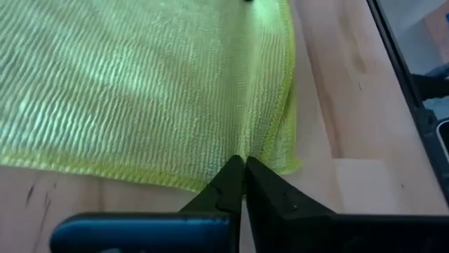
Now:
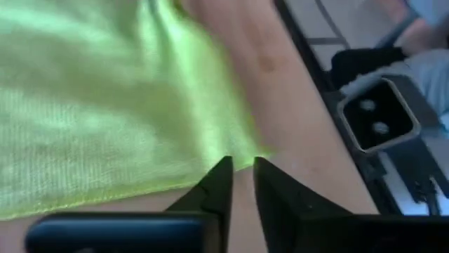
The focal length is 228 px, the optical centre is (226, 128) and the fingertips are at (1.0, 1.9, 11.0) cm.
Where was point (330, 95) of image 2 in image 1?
[419, 111]
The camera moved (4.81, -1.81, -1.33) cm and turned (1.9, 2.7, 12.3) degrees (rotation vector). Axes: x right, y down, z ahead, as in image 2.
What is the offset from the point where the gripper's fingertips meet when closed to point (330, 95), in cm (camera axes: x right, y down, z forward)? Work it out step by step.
Same point in image 1: (419, 111)
Lens distortion: small
Corrected for the turn = (419, 111) rotated by (-1.9, -2.7, -12.3) degrees = (394, 81)
Parallax in x = 394 - 330 = 64 px
Pixels from centre = 394 - 226 = 168 px
Depth = (focal length * move right - pixels from centre * move ahead) / parallax = (228 * 4.81 - 168 * (-1.33)) / 64 = (1096.68 - (-223.44)) / 64 = 1320.12 / 64 = 20.6 cm
Right of the camera = (x - centre x) * depth / focal length = (330 - 226) * 20.6 / 228 = 9.4 cm
Down from the camera = (y - centre y) * depth / focal length = (95 - 128) * 20.6 / 228 = -3.0 cm
From the fingertips = (right, down, depth) - fingertips = (9.4, -3.0, 20.6) - (1.0, 1.9, 11.0) = (8.4, -4.9, 9.6) cm
If I closed now, would that point be between the fingertips? no
